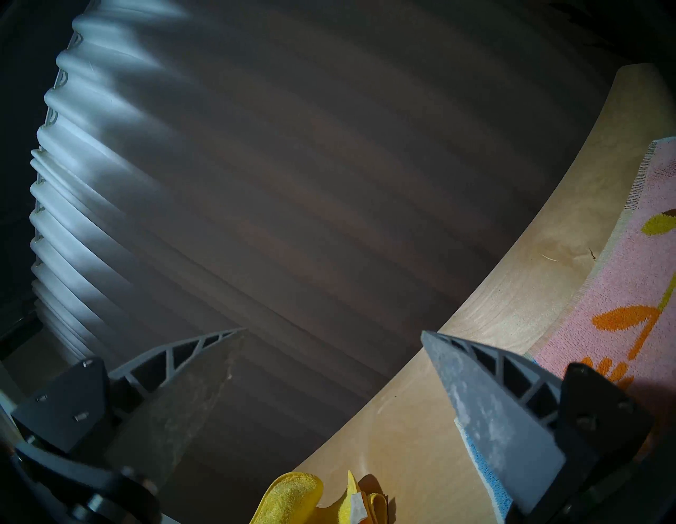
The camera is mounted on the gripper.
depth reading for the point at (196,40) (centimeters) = 78.8
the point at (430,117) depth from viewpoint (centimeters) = 75.1
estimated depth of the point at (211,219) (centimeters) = 102.2
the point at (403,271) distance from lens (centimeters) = 95.4
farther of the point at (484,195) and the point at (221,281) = point at (221,281)
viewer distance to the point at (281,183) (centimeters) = 91.2
